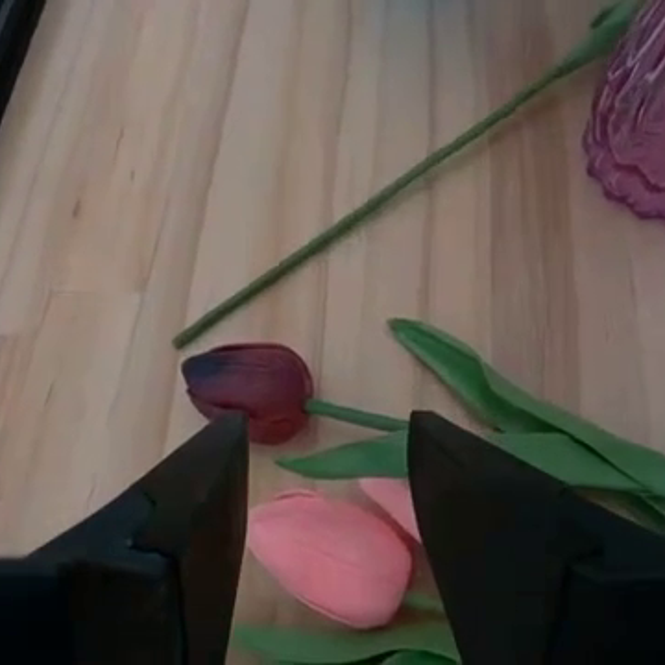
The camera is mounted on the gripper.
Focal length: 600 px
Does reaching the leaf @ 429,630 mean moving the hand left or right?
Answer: right
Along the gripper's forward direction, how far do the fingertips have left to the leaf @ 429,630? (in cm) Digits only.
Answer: 3.4
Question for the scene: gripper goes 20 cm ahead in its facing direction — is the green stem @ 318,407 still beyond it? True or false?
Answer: False.
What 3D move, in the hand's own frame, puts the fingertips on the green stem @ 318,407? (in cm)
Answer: 0.2 to the right; 3.6 down; 8.8 forward
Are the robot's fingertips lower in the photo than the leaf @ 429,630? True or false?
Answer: False.
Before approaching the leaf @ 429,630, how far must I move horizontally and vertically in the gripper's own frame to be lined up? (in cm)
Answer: 3.1 to the right; 8.0 down
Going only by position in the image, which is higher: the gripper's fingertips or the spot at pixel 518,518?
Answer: The gripper's fingertips.
